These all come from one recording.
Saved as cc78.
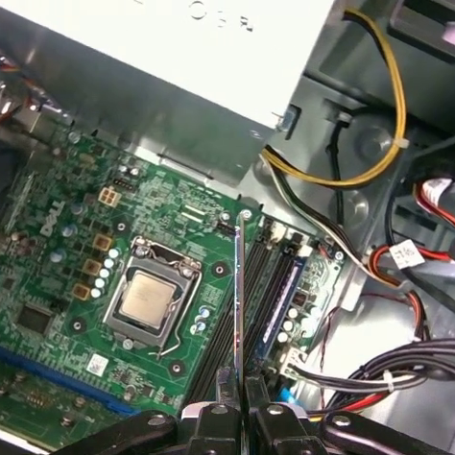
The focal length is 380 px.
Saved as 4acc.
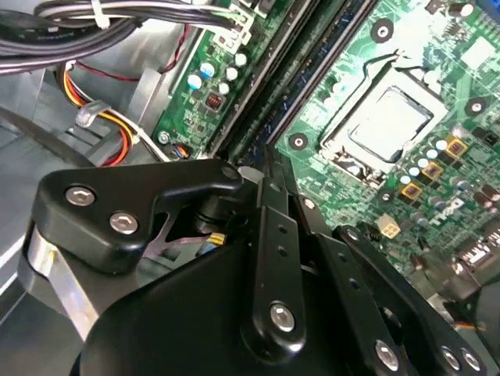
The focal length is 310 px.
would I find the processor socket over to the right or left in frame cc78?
Left
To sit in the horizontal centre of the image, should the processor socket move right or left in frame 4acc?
Left
